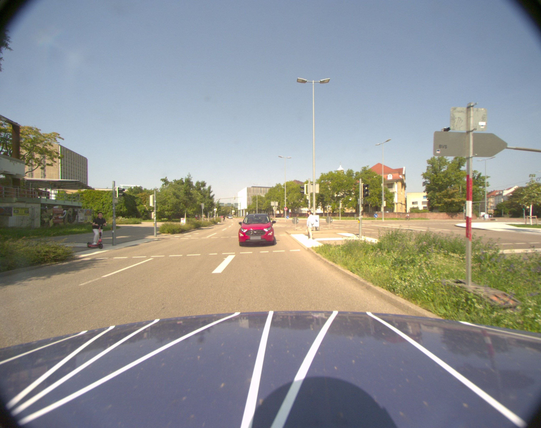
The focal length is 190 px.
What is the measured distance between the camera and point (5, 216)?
44.1 feet

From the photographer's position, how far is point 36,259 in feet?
19.8

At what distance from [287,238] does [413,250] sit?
7.42 m

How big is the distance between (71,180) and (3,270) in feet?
201

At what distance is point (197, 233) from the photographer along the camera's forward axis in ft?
58.0

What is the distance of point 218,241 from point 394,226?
17927mm

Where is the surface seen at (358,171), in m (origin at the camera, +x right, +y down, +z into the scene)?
(32.66, -16.56, 71.26)

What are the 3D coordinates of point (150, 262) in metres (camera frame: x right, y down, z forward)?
(-4.60, 1.75, 7.21)

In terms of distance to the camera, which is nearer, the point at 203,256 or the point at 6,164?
the point at 203,256

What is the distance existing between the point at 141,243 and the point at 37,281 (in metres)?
6.85

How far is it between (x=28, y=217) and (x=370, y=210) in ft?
285

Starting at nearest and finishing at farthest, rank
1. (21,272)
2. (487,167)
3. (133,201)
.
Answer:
(487,167) → (21,272) → (133,201)

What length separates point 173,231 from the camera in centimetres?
1666

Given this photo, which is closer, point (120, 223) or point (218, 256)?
point (218, 256)

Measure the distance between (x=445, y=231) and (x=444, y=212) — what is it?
63.2 meters

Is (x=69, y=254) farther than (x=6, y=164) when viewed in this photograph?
No

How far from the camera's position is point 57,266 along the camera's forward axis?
684cm

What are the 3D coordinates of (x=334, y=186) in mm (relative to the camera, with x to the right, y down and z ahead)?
(23457, -11061, 71135)

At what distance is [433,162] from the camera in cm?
262

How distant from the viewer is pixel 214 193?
3287 centimetres

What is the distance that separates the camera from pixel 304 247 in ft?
30.0

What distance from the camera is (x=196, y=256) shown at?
8.02m

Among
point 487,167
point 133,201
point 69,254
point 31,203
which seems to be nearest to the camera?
point 487,167
